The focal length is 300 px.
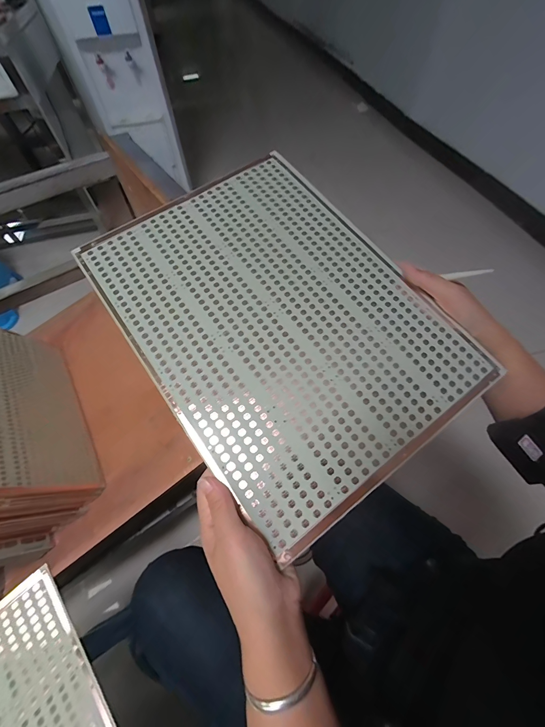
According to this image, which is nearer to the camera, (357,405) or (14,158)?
(357,405)

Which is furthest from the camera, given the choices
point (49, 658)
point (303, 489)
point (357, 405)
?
point (49, 658)

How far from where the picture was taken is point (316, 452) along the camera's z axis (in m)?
0.281

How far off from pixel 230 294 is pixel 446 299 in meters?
0.236

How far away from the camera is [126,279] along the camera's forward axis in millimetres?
345

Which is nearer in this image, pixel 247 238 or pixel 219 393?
pixel 219 393

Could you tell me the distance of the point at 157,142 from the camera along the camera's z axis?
4.339 feet

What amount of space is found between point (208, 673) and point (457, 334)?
0.473m

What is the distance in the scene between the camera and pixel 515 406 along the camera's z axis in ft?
1.143

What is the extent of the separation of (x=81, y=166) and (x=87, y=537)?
74.6cm

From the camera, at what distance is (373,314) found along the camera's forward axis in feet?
1.098

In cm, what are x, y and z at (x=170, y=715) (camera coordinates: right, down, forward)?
(-15.1, 52.1, 44.8)

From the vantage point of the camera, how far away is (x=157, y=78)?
1.166 m

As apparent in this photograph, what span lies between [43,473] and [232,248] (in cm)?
48.1

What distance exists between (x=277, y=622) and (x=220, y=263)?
0.338m

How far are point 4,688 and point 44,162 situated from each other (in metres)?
2.497

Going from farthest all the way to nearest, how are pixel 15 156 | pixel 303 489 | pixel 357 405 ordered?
pixel 15 156 → pixel 357 405 → pixel 303 489

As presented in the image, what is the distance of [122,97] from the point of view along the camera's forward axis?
1.185 m

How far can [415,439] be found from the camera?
0.938ft

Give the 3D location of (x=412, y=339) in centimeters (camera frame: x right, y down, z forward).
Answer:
(14.9, -2.6, 32.4)

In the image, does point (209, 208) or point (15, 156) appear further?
point (15, 156)

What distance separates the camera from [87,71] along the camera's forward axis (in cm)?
112.4

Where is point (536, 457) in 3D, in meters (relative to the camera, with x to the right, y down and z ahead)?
(0.269, 0.096, 0.307)
